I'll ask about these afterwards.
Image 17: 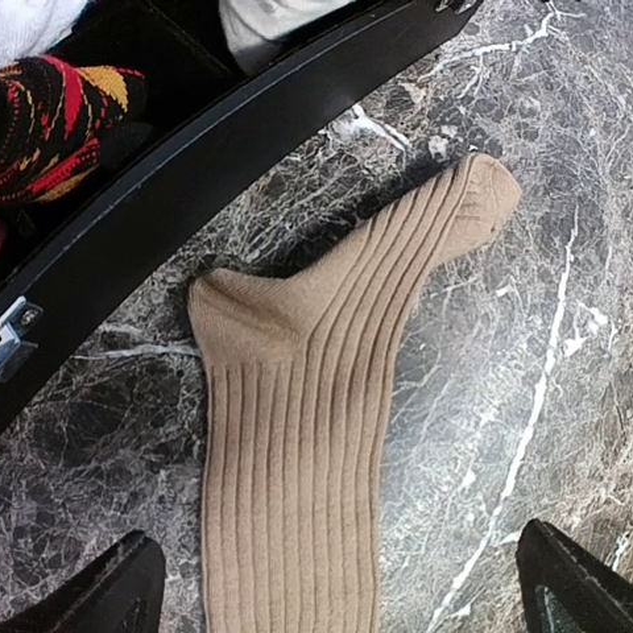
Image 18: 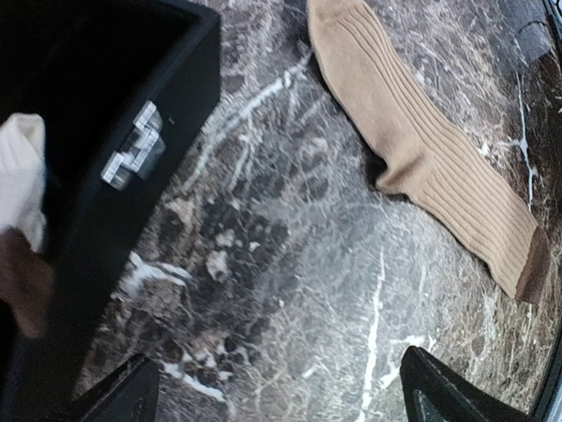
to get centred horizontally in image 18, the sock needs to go left.
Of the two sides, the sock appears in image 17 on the left.
